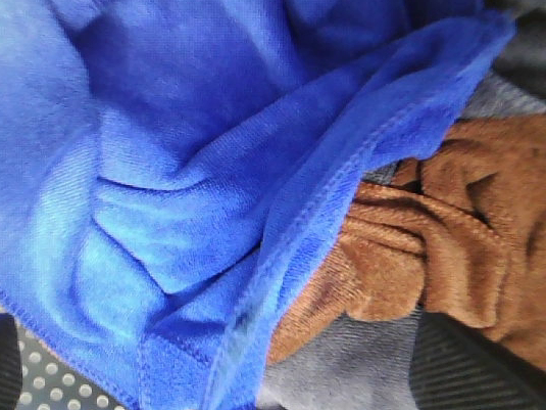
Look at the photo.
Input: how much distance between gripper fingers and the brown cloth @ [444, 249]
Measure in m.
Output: Around 0.109 m
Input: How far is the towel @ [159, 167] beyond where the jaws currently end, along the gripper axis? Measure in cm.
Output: Around 7.7 cm
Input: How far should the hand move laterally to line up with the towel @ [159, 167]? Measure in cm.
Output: Left by 2.0 cm
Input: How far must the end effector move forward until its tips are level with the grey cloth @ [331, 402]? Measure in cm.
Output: Around 7.3 cm
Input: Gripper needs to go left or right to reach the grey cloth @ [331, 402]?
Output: Right
